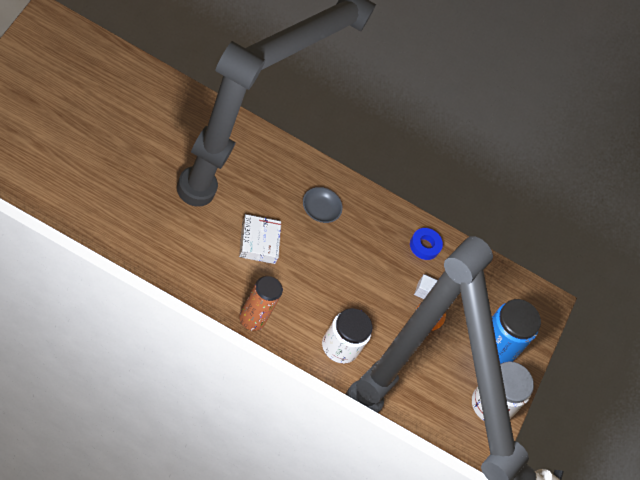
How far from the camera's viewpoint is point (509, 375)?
3.050 metres

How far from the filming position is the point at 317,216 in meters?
3.241

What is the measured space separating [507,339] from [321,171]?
53.1 cm

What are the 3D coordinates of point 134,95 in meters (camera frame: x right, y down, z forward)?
(-0.379, -0.295, 3.266)

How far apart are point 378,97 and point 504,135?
1.253 ft

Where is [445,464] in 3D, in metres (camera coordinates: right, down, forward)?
(0.208, 0.372, 2.651)

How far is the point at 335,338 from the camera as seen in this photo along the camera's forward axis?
9.946 feet

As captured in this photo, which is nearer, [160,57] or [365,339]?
[365,339]

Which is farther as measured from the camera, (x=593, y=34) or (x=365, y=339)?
(x=593, y=34)

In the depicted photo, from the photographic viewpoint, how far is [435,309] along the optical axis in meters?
2.689

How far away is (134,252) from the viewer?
3.085m

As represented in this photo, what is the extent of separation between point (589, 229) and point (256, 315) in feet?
5.668

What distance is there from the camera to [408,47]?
4639 mm

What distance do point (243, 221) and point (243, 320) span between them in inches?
8.85

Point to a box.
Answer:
[260, 239]

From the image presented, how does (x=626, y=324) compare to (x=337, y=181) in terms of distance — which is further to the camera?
(x=626, y=324)

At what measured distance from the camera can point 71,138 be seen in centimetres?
317.2

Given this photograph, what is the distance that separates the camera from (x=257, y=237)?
10.325 feet
